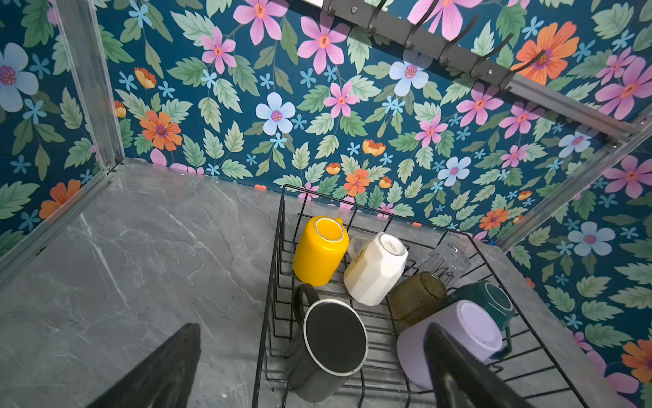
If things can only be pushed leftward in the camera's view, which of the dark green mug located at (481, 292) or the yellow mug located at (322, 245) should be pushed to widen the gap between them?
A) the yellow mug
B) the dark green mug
A
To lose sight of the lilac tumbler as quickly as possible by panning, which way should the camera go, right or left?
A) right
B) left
B
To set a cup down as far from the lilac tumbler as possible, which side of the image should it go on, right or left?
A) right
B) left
B
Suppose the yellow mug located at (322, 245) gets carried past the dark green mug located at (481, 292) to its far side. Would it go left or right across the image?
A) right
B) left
A
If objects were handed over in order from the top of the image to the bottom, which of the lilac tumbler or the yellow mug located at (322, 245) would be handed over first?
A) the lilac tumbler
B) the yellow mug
B
